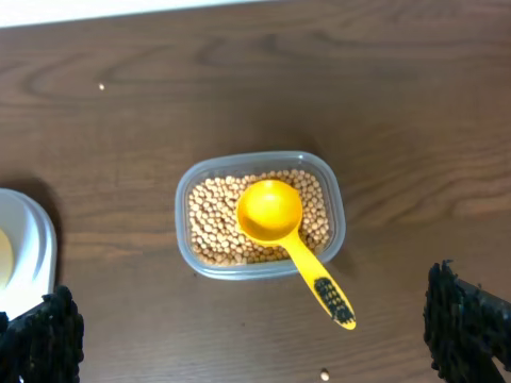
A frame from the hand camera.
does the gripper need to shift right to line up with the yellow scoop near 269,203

yes

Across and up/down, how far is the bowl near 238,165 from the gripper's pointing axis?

It's 0.2 in left and 2.1 in down in the gripper's frame.

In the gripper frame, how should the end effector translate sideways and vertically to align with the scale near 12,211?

Go 9.7 in left and 4.0 in down.

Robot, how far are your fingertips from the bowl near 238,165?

Distance is 10.4 in.

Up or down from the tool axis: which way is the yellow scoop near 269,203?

Move down.

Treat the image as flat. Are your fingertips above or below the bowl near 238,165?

The fingertips appear below the bowl near 238,165 in the image.

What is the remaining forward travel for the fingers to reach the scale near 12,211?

The scale near 12,211: 9.9 in.

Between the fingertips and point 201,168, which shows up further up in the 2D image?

In the 2D image, point 201,168 appears further up.

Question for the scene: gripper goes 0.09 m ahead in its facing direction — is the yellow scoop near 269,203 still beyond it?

yes

